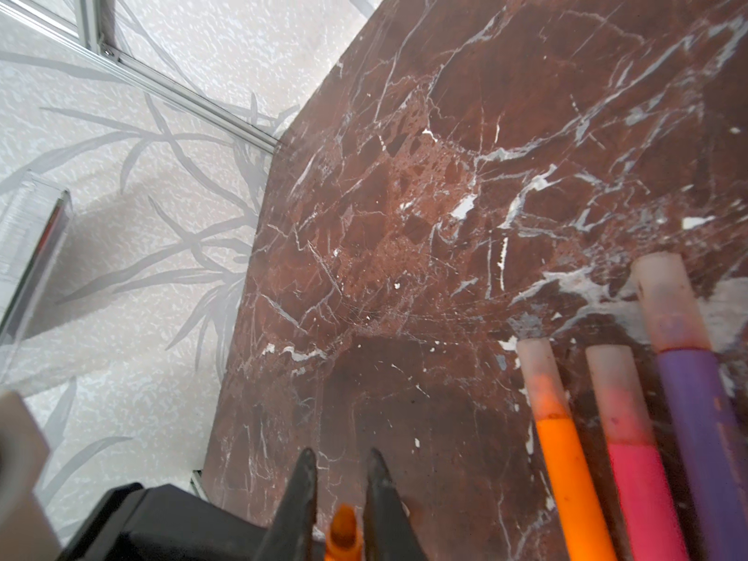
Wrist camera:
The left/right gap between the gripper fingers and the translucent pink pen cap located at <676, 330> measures 12.9 centimeters right.
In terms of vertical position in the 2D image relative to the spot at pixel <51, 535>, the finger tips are further up.
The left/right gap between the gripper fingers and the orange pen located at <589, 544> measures 10.0 centimeters right.
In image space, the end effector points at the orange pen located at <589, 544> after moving down.
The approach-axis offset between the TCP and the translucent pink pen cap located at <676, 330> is 3.5 centimeters.
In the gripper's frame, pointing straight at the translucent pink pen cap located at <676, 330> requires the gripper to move up.
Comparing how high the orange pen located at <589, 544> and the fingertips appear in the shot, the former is lower.
